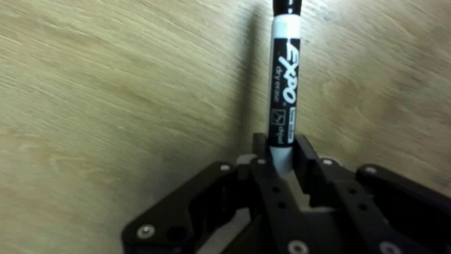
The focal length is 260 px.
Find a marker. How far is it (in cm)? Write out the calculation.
Pixel: (285, 30)
Edges: (269, 86), (297, 87)
Apparent size = √((297 - 269)² + (87 - 86)²) = 28 px
Real size ≈ 1.6 cm
Depth = focal length · real size / apparent size = 260 · 1.6 / 28 = 14.9 cm
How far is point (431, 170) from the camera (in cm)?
24.3
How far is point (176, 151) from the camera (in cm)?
24.1
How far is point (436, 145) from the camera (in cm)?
23.6
